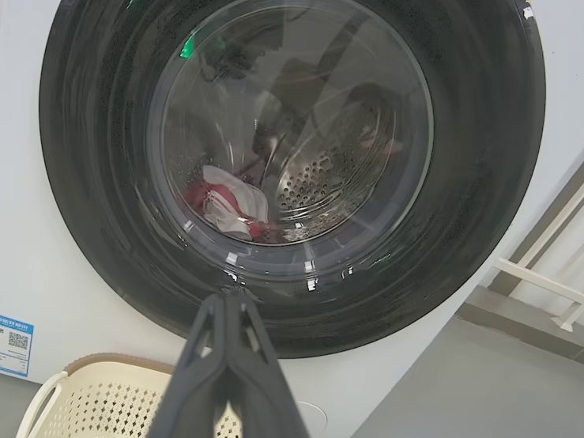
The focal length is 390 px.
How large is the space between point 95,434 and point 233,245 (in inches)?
12.68

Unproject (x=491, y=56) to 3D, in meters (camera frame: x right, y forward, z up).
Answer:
(0.164, 0.342, 0.134)

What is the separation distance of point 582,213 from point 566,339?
37.4 cm

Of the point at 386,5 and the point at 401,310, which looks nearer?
the point at 386,5

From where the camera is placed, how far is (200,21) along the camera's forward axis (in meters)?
0.33

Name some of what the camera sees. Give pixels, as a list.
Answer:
- perforated steel drum (318, 190)

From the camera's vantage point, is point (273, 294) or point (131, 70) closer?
point (131, 70)

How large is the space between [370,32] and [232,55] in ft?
0.41

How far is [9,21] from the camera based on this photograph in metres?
0.30

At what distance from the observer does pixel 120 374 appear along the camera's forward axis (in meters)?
0.46

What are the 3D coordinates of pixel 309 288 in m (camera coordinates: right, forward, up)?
(0.019, 0.448, -0.081)

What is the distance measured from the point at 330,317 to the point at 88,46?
35.2 cm

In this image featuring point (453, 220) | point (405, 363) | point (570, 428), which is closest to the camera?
point (453, 220)

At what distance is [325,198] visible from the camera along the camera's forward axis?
17.87 inches

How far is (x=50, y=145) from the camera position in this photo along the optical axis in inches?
12.82

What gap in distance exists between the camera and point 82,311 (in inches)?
17.23

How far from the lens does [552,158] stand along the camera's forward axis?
42.8cm

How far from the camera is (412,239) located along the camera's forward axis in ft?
1.39
